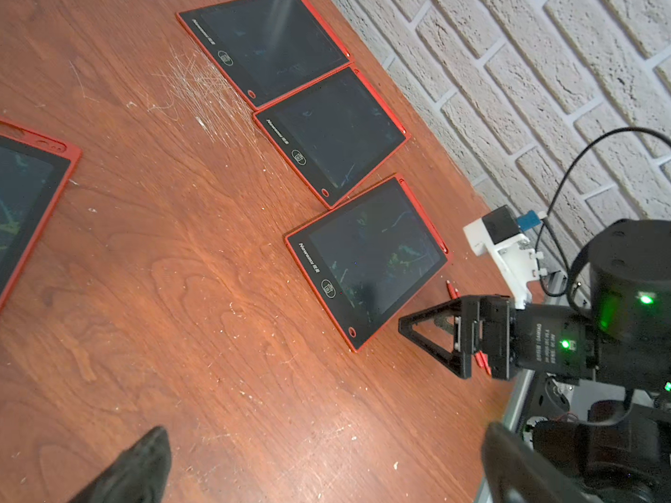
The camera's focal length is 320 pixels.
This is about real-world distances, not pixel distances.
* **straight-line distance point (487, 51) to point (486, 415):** 469 mm.
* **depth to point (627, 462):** 303 mm.
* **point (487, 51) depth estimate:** 462 mm.
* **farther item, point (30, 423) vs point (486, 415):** Point (486, 415).
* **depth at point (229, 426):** 268 mm.
